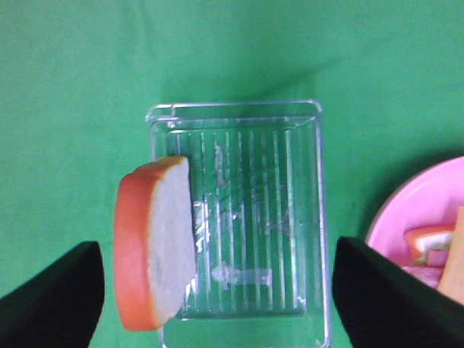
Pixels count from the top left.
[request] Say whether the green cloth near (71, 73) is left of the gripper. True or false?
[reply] true
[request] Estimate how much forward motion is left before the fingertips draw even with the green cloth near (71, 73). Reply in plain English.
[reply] Measured along the approach axis, the fingertips are short of the green cloth near (71, 73) by 23.8 centimetres.
